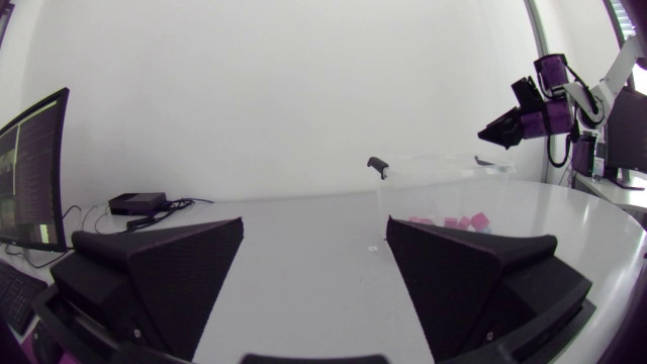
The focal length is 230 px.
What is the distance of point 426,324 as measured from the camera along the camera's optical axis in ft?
0.209

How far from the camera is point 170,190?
771 millimetres

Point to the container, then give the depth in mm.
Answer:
(444,158), 490 mm

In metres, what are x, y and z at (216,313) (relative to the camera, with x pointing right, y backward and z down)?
(-0.143, -0.264, 0.220)

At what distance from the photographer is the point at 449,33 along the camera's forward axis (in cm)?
73.1

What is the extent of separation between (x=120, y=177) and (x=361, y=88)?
1.064 m

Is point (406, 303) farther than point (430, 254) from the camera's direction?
Yes

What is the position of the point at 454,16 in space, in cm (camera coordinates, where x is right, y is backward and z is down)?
(62.2, -71.6, -65.7)

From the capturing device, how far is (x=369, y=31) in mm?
719

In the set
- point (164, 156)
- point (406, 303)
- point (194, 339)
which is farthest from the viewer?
point (164, 156)

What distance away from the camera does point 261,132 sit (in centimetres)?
76.1

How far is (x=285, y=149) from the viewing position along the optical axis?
77.7cm

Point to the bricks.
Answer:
(449, 222)

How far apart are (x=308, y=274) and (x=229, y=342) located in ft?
0.615

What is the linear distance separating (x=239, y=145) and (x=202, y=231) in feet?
2.401

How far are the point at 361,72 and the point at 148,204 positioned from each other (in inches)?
34.27

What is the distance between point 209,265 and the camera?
2.86 inches

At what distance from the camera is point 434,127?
0.799m
